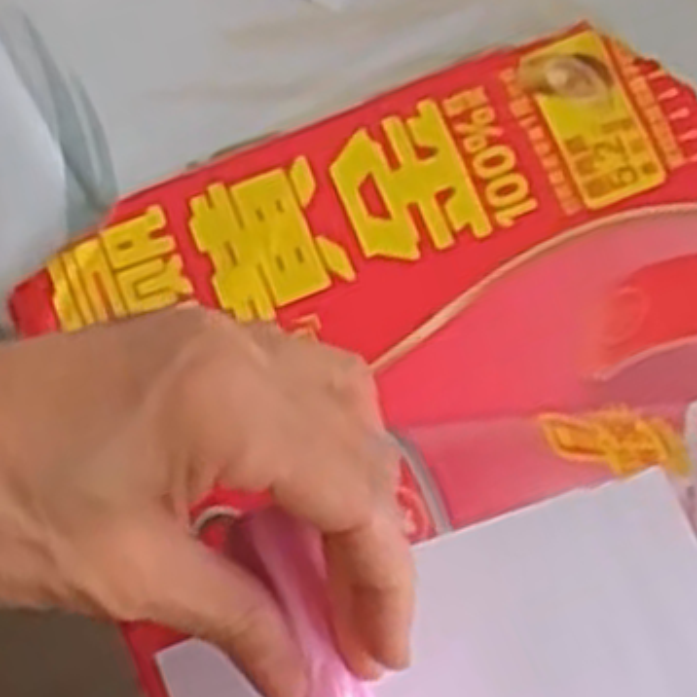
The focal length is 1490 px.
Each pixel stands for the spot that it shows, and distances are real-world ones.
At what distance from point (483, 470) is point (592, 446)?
0.029m

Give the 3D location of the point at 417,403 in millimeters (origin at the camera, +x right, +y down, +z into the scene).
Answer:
(18, 15, 400)

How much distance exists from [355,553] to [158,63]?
0.541ft

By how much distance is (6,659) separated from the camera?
0.809 meters

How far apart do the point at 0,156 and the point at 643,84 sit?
18.0 cm

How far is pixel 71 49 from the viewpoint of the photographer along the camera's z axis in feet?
1.360

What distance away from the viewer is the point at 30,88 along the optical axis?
0.411 metres

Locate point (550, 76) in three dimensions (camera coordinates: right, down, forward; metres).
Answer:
(0.056, -0.076, 0.414)

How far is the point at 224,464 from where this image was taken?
1.006 feet

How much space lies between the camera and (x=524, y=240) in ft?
1.332

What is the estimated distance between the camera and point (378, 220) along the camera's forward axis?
1.338ft

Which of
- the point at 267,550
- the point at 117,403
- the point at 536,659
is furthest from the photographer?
the point at 536,659

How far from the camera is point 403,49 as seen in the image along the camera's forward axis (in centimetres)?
42.3

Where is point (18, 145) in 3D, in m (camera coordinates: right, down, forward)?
(-0.092, -0.056, 0.410)

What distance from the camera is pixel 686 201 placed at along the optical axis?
16.01 inches

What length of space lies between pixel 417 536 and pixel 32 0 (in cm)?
18.4

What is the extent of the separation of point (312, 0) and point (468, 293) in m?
0.097

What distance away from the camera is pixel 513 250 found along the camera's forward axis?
406 millimetres

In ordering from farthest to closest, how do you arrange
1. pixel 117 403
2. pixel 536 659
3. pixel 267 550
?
1. pixel 536 659
2. pixel 267 550
3. pixel 117 403

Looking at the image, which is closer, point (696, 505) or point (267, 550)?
point (267, 550)

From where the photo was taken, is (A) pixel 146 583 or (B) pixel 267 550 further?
(B) pixel 267 550

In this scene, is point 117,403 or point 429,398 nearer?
point 117,403

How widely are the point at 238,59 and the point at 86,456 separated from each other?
0.526ft
